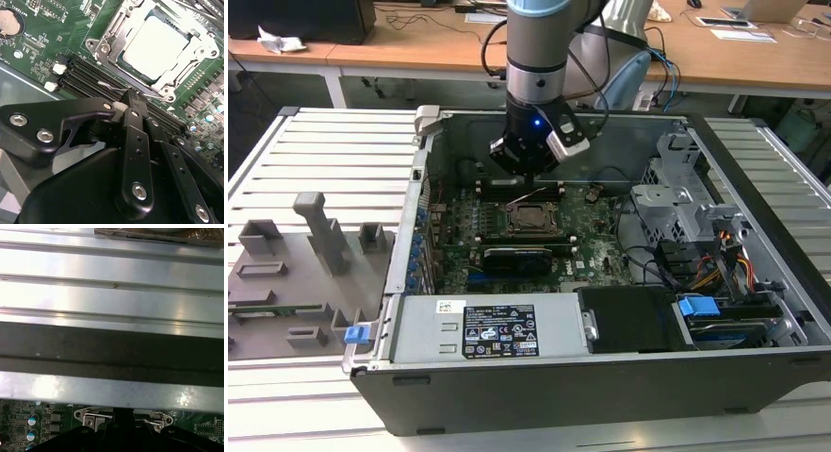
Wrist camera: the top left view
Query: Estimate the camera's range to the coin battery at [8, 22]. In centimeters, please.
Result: around 15.5 cm
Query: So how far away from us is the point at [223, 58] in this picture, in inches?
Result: around 6.3 in
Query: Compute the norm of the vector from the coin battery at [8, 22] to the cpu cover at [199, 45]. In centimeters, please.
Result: around 16.1 cm
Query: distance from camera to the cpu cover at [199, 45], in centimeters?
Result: around 15.3 cm
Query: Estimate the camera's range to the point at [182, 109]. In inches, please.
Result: around 7.5 in
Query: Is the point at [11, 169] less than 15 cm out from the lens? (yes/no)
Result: yes
